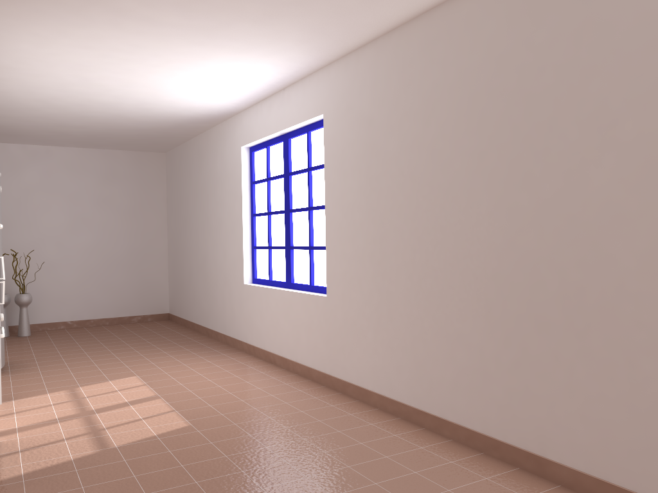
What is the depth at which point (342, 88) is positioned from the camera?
421cm

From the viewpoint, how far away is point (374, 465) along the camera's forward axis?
2.91 metres

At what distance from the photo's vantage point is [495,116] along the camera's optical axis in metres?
2.94

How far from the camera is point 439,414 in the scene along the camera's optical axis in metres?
3.36

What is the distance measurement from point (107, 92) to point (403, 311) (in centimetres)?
332

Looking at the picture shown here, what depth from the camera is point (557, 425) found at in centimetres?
265

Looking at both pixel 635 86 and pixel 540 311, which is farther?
pixel 540 311

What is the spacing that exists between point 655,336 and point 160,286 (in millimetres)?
7296

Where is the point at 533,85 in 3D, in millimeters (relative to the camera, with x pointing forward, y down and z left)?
(2726, -773, -979)

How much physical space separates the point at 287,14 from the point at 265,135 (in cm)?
208

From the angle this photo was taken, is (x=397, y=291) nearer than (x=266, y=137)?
Yes

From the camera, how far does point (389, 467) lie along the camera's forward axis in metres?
2.88

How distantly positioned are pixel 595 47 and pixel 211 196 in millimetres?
5021

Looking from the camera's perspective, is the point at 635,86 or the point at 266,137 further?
the point at 266,137

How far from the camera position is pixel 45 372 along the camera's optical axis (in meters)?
5.16

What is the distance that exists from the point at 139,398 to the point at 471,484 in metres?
2.61

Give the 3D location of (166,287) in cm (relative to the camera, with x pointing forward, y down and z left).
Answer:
(852, 62, 243)

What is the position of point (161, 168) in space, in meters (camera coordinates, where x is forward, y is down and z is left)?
(8.48, -1.16, 2.49)

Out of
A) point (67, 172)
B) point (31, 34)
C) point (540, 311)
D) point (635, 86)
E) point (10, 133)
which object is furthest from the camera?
point (67, 172)

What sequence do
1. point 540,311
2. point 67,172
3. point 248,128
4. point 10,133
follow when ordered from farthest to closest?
1. point 67,172
2. point 10,133
3. point 248,128
4. point 540,311

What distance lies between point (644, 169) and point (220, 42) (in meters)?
2.74

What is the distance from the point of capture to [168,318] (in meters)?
8.52

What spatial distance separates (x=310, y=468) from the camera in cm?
289
